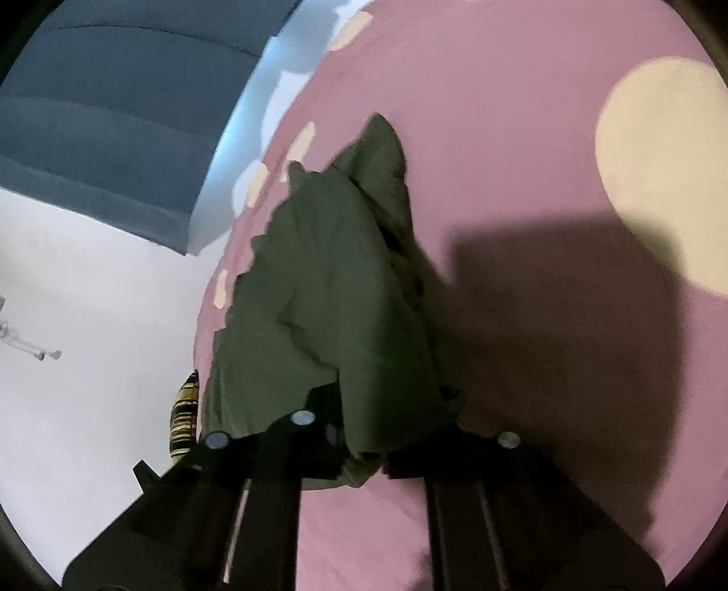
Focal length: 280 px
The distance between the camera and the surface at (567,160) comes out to 0.080m.
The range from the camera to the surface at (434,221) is 0.135m.
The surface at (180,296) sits 1.064m from the camera.
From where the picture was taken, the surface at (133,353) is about 1.024m away.
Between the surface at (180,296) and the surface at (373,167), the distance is 1.204m.
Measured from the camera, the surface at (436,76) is 0.160m away.
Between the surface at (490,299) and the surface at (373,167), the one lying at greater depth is the surface at (373,167).
